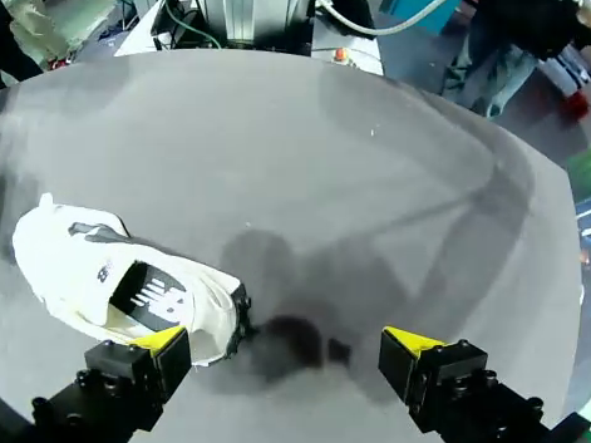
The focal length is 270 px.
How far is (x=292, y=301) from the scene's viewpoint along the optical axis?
251 millimetres

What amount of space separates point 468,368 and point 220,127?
31.4cm

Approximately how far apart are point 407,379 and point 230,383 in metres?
0.205

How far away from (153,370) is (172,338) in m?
0.019

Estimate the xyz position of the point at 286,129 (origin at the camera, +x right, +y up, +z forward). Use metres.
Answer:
(-0.010, 0.108, 0.302)

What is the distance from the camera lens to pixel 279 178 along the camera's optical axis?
0.283m

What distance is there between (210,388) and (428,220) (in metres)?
0.309

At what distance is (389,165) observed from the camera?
0.308 m

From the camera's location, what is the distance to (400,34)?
158.9cm

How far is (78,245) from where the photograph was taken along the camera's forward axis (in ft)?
0.511

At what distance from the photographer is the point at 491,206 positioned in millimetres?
321

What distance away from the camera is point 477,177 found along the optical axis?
1.082ft

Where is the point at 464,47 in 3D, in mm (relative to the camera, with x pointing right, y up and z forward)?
(802, 852, 872)

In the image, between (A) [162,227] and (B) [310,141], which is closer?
(A) [162,227]

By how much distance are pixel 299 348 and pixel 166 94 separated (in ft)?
1.143

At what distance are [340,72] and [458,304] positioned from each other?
354 mm

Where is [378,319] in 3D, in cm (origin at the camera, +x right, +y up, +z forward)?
(8.7, -10.2, 25.7)

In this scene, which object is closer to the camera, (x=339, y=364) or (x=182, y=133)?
(x=339, y=364)

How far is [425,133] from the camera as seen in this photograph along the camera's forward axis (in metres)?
0.334

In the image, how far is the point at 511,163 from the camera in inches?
14.09

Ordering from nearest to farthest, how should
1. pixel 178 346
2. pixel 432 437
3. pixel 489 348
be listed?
pixel 178 346, pixel 432 437, pixel 489 348

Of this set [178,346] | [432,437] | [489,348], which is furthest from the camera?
[489,348]

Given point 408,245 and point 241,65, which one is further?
point 241,65
